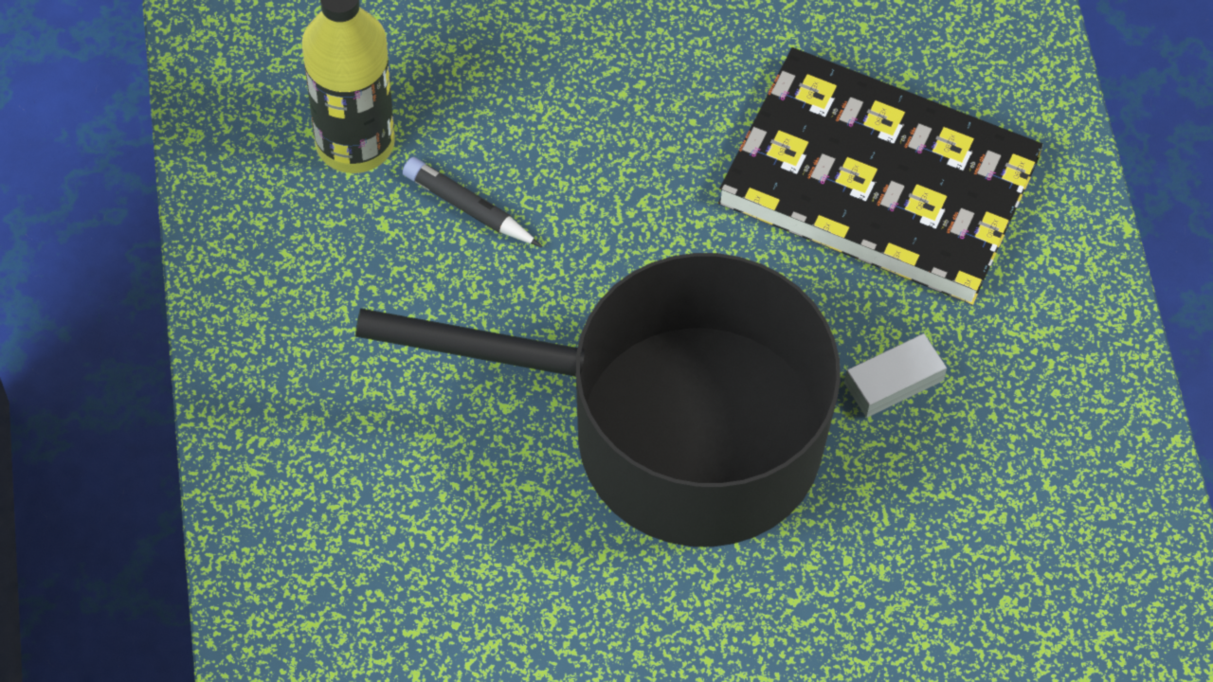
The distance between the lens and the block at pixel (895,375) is 2.28 meters.
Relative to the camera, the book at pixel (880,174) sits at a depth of 2.36 meters.
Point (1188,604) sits 2.21 meters from the camera.
